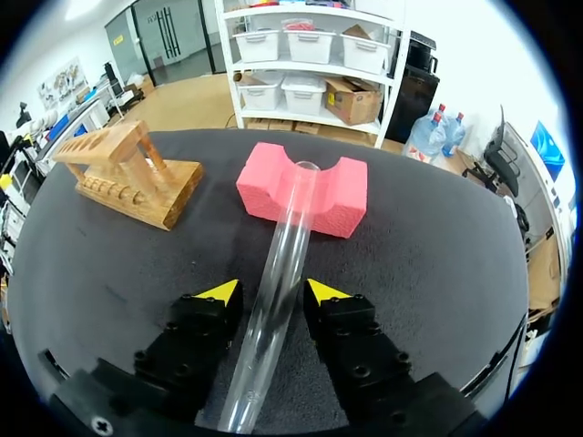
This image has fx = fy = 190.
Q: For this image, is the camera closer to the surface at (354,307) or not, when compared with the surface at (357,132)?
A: yes
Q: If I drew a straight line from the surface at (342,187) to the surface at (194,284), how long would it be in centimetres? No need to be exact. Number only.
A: 12
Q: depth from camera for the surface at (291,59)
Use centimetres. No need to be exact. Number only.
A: 95
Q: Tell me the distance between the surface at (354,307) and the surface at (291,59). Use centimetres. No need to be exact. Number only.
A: 136
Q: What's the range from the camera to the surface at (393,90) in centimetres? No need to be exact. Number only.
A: 90
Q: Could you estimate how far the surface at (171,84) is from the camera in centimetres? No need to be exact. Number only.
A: 263
